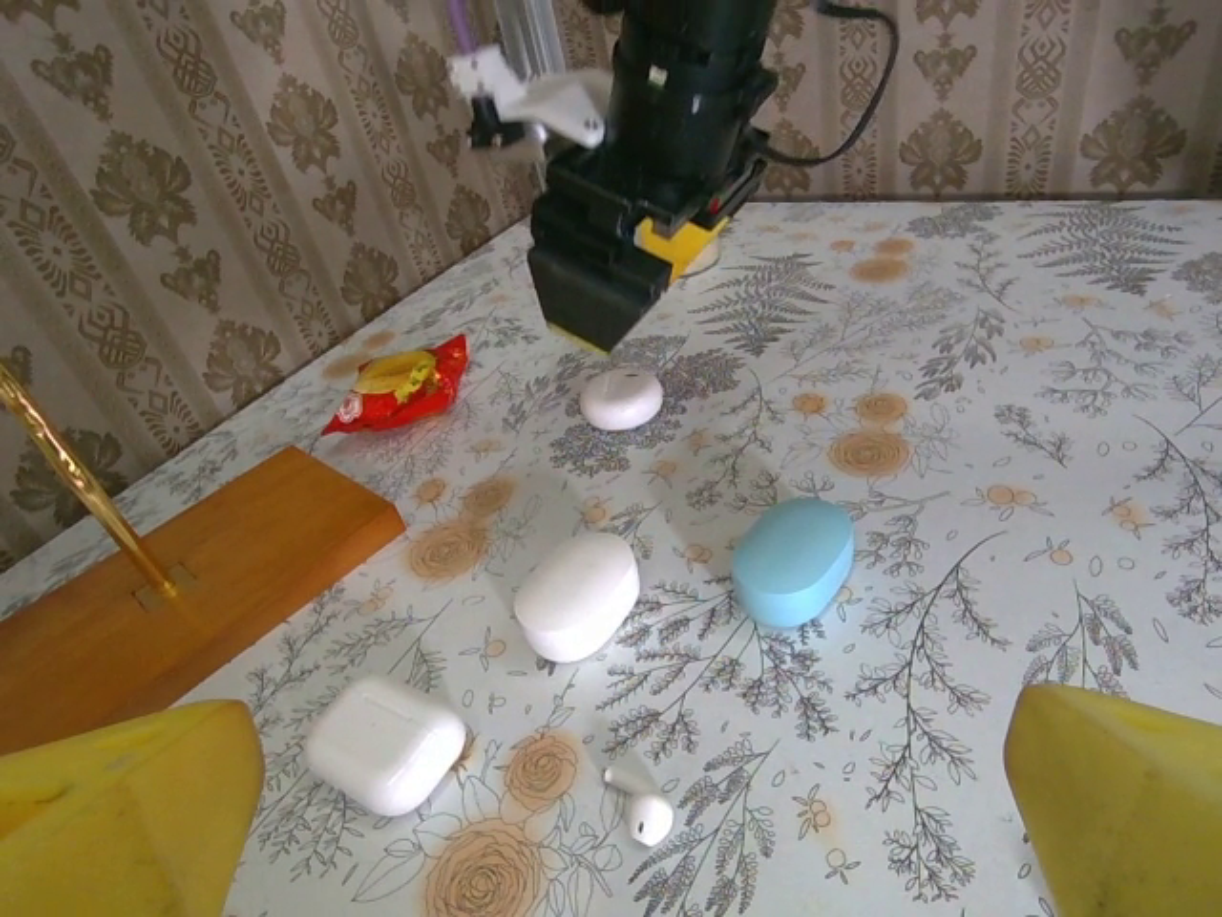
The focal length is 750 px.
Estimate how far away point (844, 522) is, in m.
0.304
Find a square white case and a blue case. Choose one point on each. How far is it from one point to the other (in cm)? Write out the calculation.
Square white case: pixel (388, 747), depth ≈ 26.7 cm
Blue case: pixel (793, 560), depth ≈ 29.4 cm
Offset across the image ≈ 16.5 cm
Depth offset = 29.4 - 26.7 = 2.7 cm
Straight-line distance = sqrt(offset across the image^2 + depth offset^2) = sqrt(16.5^2 + 2.7^2) = 16.7 cm
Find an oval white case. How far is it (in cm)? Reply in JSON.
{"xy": [575, 595], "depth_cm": 30.2}
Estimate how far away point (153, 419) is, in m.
0.523
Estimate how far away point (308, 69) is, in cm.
58.1
